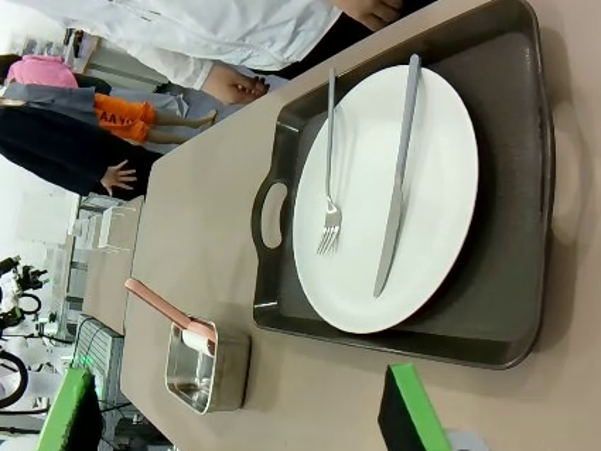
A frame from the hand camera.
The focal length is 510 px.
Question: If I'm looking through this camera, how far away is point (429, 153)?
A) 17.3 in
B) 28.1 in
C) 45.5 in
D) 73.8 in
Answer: A

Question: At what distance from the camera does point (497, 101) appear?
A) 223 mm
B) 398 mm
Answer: B

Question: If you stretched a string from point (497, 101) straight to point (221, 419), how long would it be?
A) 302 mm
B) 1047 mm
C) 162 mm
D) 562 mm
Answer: D

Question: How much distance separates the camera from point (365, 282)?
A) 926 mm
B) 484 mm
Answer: B

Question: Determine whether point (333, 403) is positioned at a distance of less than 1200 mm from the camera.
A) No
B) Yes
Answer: B

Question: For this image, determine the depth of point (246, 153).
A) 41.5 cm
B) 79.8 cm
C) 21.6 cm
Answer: B

